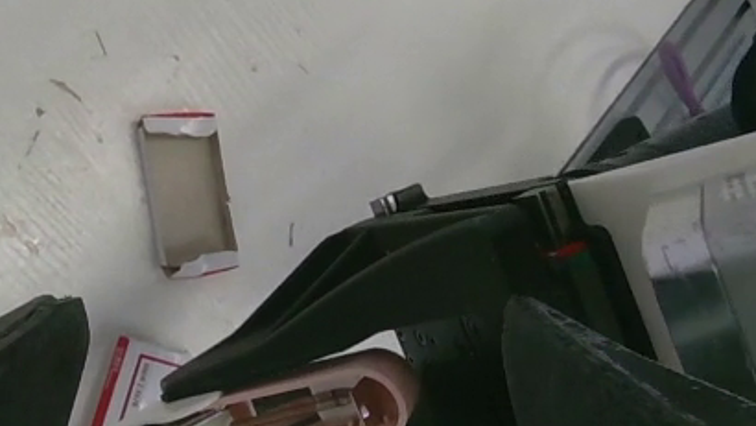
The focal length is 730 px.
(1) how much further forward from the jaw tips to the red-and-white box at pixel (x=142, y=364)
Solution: Roughly 0.07 meters.
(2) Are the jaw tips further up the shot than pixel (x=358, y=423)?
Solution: Yes.
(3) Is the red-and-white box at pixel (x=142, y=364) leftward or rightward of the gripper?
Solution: Should be left.
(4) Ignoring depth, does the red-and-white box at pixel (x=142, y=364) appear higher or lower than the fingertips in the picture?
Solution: The red-and-white box at pixel (x=142, y=364) is lower in the picture.
